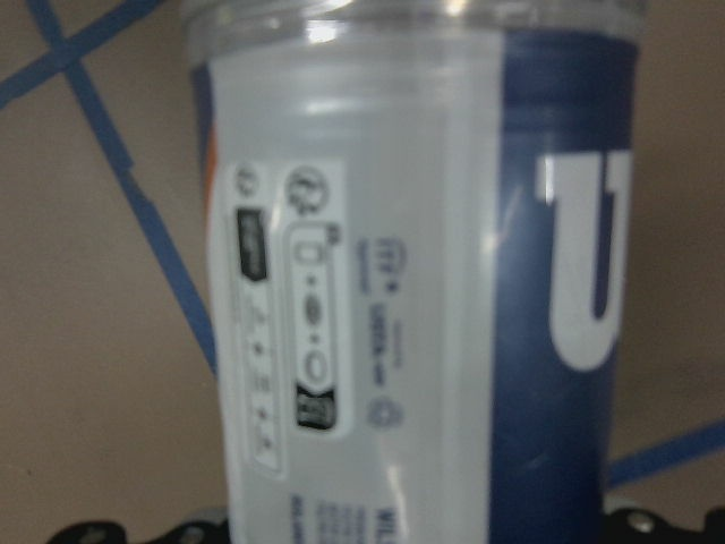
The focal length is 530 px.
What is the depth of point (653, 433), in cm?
19.4
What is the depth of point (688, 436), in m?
0.19
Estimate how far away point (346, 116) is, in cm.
8.2
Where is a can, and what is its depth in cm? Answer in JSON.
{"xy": [419, 159], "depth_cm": 8.1}
